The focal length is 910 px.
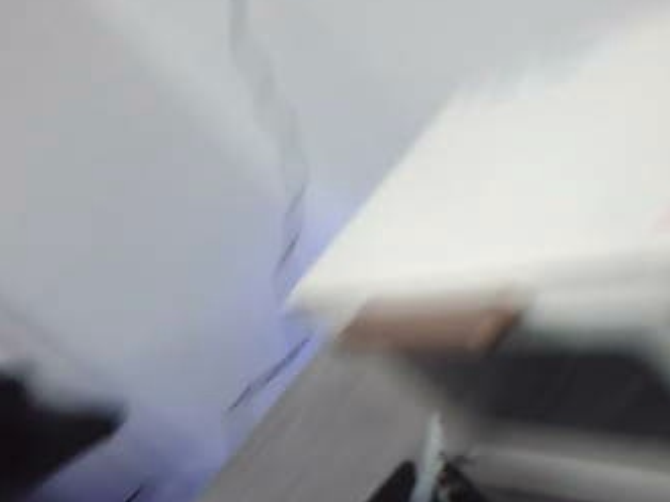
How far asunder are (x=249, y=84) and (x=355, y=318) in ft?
2.337

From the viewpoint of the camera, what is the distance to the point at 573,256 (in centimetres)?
35.0

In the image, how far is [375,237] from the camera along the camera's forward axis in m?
0.542

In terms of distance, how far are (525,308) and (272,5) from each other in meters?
0.740

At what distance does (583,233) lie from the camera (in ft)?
1.172

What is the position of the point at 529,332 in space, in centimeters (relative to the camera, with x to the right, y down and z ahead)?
(8.6, 3.6, 39.8)

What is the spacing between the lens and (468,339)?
1.297ft

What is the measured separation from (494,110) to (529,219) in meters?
0.179

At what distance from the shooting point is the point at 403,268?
476 mm

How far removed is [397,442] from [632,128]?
42.7cm

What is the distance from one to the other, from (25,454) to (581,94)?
13.31 inches

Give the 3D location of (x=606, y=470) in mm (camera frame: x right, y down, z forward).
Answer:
(147, 120, 479)

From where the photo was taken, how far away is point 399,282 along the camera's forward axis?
0.470 metres

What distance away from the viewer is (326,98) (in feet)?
3.611

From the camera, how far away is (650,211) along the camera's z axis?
0.333 m

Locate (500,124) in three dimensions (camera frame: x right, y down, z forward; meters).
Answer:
(0.098, -0.075, 0.538)

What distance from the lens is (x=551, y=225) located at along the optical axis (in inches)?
15.14

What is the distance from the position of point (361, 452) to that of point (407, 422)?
53 mm
